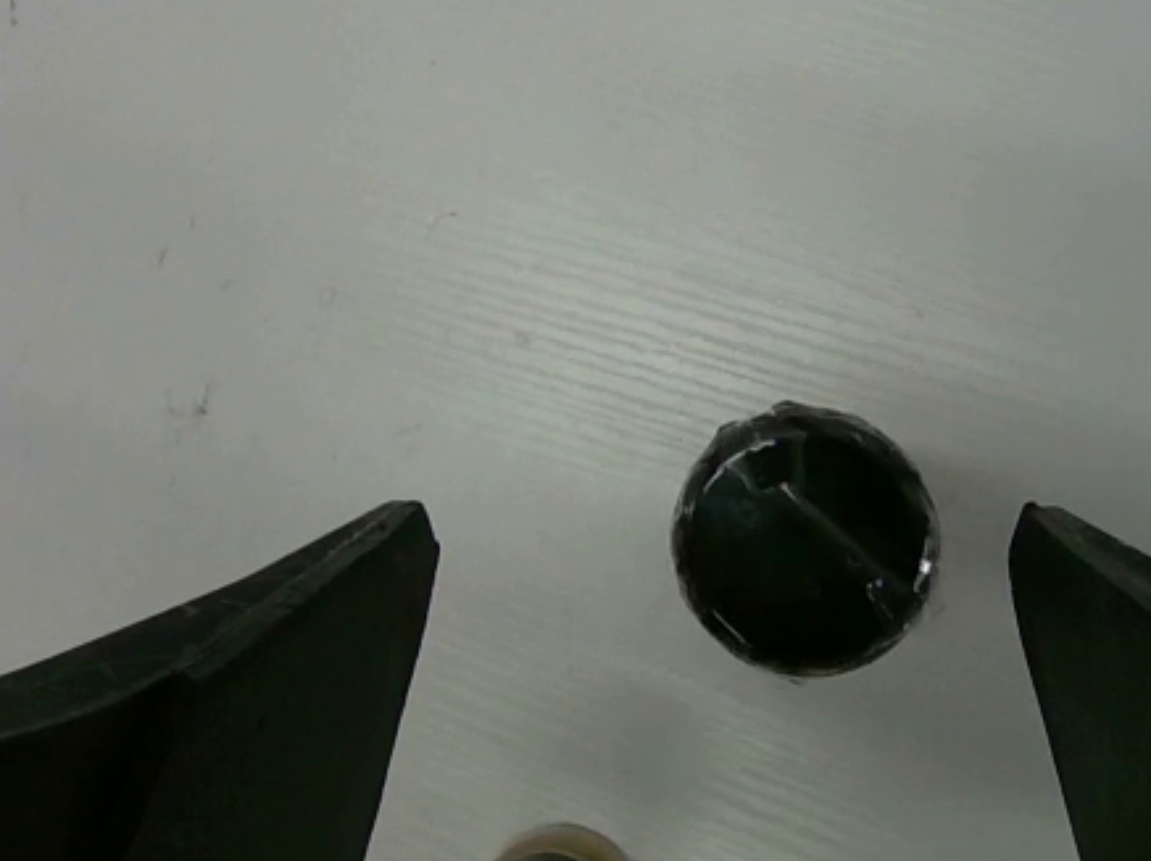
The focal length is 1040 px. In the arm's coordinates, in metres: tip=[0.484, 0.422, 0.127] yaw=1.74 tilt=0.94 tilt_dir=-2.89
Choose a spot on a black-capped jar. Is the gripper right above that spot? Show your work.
Black-capped jar: pixel (804, 538)
Spot straight below the gripper: (722, 522)
Offset right in the image ≈ 0.013 m
Offset up in the image ≈ -0.002 m
Image right, in the arm's axes = (cos(yaw), sin(yaw)) = (cos(1.74), sin(1.74)) = (-0.168, 0.986)
Image up, in the arm's axes = (-sin(yaw), cos(yaw)) = (-0.986, -0.168)
Move = offset right * image right + offset up * image up = 0.013 * (-0.168, 0.986) + (-0.002) * (-0.986, -0.168) = (0.000, 0.013) m
New position = tip + move = (0.484, 0.422) + (0.000, 0.013) = (0.484, 0.435) m
Distance to move = sqrt(0.000^2 + 0.013^2) = 0.013 m
Lined up (within 0.02 m)? 0.013 < 0.02, so yes
